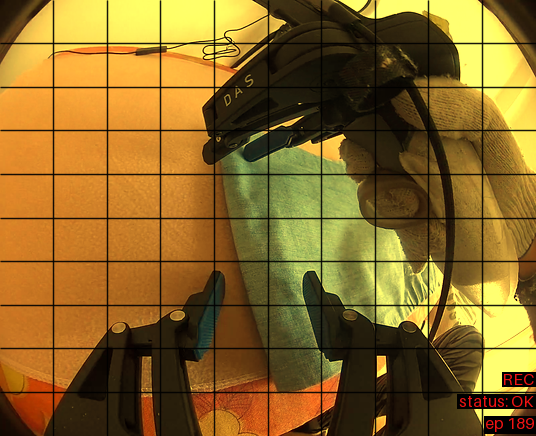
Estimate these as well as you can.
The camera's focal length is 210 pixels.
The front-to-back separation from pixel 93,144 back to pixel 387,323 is 1.8 inches.
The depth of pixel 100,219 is 4.0 inches.
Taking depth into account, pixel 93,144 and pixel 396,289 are 13.6 inches apart.
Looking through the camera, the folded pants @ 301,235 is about 6.8 inches away.
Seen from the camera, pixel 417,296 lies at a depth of 8.8 inches.
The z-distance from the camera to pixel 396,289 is 8.0 inches.
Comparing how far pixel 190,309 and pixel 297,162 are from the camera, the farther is pixel 297,162.
